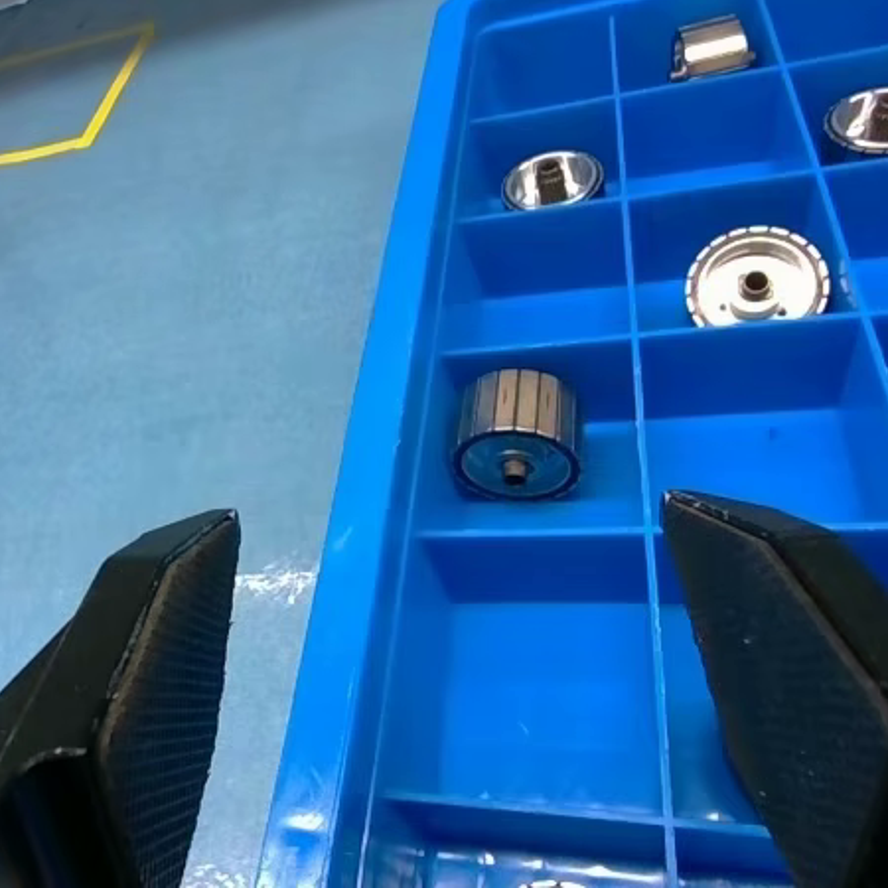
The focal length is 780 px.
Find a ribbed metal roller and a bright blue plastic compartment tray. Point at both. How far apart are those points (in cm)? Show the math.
Ribbed metal roller: pixel (518, 452), depth ≈ 20.1 cm
Bright blue plastic compartment tray: pixel (504, 729), depth ≈ 18.1 cm
Difference across the image ≈ 6.4 cm
Depth difference = 20.1 - 18.1 = 2.0 cm
Distance = √(difference across the image² + depth difference²) = √(6.4² + 2.0²) = 6.7 cm
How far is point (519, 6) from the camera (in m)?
0.300
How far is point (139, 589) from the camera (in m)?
0.077
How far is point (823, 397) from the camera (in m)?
0.202
